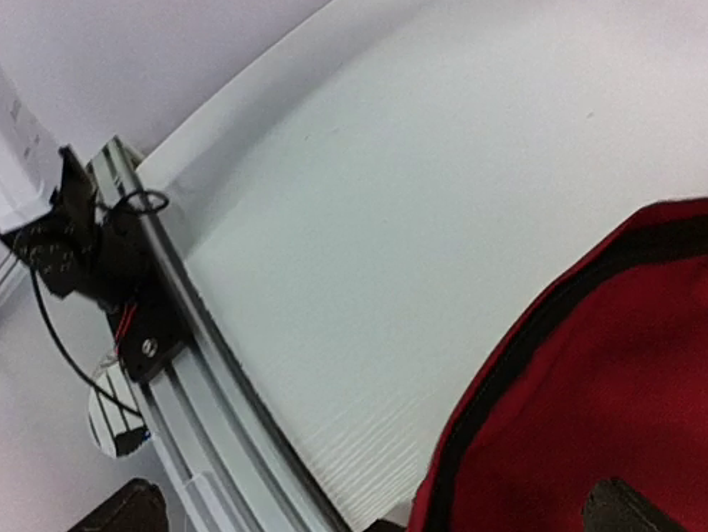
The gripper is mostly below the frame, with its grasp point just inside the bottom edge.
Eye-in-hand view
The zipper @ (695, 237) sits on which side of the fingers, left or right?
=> right
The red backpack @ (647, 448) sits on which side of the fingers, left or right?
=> right
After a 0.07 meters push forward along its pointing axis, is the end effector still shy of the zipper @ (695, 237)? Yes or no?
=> Yes.
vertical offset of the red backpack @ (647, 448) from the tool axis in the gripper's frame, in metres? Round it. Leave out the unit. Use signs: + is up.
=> -0.11
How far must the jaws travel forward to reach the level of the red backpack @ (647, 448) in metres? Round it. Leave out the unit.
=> 0.10
